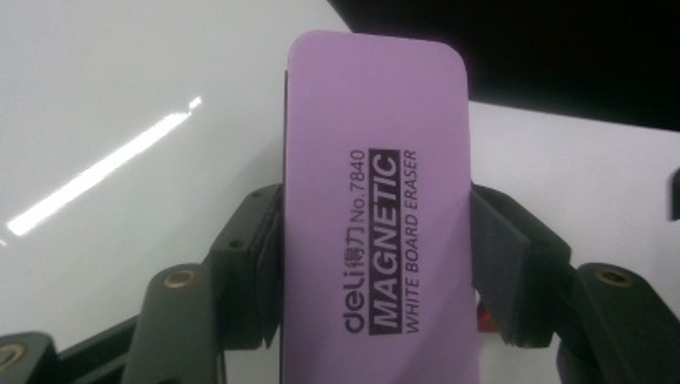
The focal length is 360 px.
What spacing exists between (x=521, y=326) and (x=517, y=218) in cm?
2.2

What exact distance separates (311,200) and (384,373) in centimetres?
4.2

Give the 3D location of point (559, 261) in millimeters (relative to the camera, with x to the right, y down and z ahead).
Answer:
(40, 13, 66)

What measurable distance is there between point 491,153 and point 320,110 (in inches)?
10.87

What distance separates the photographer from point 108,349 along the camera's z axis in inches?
2.44

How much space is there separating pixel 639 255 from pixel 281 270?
25.4 cm

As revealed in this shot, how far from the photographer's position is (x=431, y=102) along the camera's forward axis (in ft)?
0.302

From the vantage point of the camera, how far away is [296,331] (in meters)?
0.082

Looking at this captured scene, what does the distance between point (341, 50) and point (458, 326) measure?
0.245ft

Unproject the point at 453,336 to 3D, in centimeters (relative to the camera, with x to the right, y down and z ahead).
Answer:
(2.7, 3.4, 8.5)

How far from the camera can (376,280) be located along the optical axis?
86 mm

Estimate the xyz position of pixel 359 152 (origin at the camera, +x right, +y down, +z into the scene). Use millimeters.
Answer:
(5, -10, 89)

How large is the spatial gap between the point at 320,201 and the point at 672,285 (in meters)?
0.245

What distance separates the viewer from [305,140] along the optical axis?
8.8 centimetres

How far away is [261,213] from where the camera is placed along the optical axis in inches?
3.25

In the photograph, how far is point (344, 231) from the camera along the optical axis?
8.6 centimetres

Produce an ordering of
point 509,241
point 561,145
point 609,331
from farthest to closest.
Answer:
point 561,145 > point 509,241 > point 609,331

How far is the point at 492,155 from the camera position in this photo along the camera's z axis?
1.062ft

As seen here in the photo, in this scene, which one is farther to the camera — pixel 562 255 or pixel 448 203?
pixel 448 203

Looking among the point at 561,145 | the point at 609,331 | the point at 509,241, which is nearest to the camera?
the point at 609,331

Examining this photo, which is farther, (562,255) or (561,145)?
(561,145)

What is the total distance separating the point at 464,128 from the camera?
0.093 metres

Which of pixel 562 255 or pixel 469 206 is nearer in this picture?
pixel 562 255
